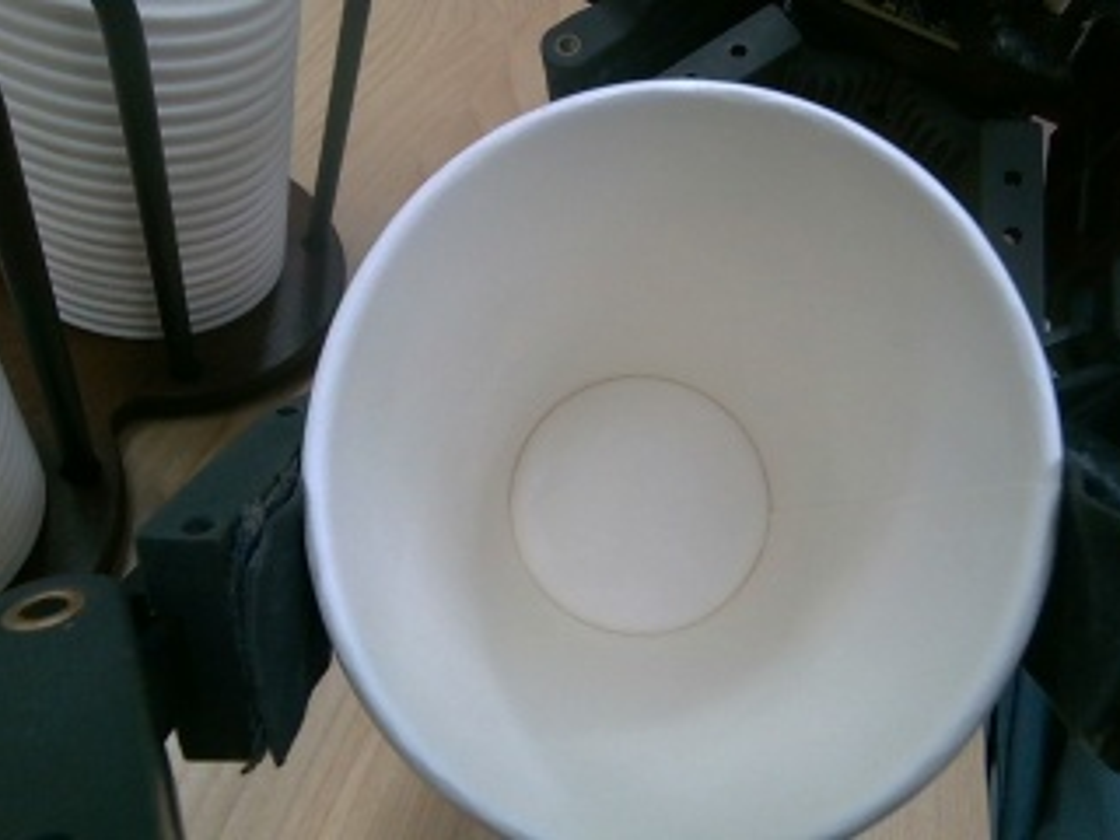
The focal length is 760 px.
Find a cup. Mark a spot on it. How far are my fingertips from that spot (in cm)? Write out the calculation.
Where the fingertips would meet: pixel (639, 463), depth ≈ 11.2 cm
Cup: pixel (670, 474), depth ≈ 12.1 cm
Forward = object depth − fingertip depth = 12.1 − 11.2 = 0.9 cm
Right of the fingertips ≈ 0.6 cm
Down from the fingertips ≈ 0.2 cm
Distance = √(forward² + right² + down²) = √(0.9² + 0.6² + 0.2²) = 1.1 cm
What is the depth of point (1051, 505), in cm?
7.5
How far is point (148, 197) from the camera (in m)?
0.155
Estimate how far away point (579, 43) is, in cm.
14.3
